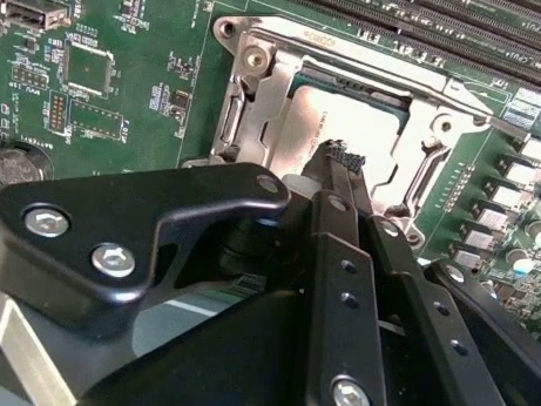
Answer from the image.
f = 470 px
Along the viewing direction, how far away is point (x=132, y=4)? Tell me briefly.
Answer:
Close to 6.2 inches.
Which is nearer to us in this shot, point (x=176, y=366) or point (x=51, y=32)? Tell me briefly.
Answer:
Point (x=176, y=366) is closest.
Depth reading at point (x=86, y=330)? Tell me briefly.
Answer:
It's 2.8 inches away.
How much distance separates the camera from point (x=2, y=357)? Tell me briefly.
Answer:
Maybe 3.1 inches.
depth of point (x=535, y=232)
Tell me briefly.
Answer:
I'd estimate 6.9 inches.
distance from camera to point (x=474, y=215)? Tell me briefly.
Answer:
The depth is 7.0 inches.
